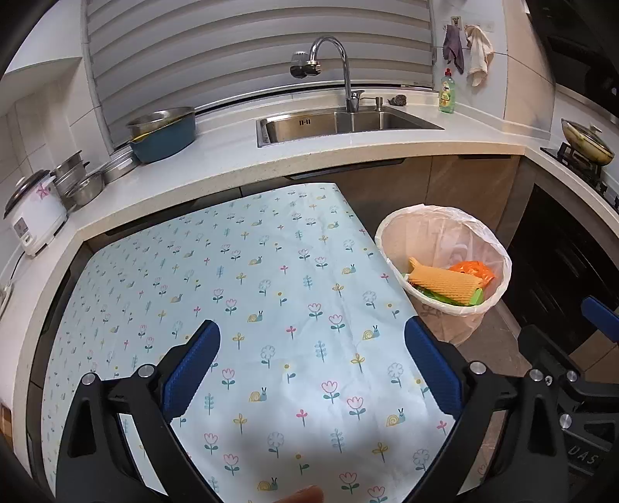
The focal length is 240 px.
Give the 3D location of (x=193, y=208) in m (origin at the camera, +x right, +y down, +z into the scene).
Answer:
(-0.269, -0.098, 0.497)

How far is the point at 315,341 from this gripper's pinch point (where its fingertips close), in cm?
13.2

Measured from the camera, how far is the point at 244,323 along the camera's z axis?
27.3 cm

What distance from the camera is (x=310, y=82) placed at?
86.7 cm

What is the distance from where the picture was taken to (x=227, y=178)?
47.1cm

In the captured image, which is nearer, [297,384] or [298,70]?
[297,384]

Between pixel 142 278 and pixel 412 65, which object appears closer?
pixel 142 278

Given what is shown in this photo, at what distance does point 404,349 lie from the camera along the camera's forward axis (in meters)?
0.223

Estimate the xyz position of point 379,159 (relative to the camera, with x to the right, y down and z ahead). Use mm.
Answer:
(162, -215, 514)

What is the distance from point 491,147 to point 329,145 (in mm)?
544

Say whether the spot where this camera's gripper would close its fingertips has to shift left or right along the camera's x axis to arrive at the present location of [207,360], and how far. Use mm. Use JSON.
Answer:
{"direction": "left", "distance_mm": 47}

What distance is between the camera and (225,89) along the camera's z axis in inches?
31.72

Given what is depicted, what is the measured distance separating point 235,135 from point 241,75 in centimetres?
37.6

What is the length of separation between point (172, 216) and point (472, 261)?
2.131ft

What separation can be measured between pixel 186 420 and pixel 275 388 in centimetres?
11.1

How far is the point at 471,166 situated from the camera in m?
0.595

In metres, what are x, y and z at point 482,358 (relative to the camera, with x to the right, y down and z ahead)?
(0.778, 0.488, 0.787)

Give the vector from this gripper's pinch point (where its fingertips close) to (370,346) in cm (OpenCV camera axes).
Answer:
(6.4, 6.6, 10.3)

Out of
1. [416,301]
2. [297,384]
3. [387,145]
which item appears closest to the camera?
[297,384]

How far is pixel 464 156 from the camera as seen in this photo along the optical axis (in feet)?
1.826

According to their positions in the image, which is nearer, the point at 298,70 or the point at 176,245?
the point at 176,245

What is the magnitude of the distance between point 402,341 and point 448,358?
174 mm

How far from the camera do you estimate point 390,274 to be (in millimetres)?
303

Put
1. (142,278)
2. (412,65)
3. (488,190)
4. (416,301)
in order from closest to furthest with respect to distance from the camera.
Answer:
(416,301), (142,278), (488,190), (412,65)

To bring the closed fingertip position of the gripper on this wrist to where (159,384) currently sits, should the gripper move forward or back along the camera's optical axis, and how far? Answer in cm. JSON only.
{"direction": "back", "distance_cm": 7.0}

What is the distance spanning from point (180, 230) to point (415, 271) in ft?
1.567

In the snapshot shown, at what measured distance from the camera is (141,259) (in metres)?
0.396
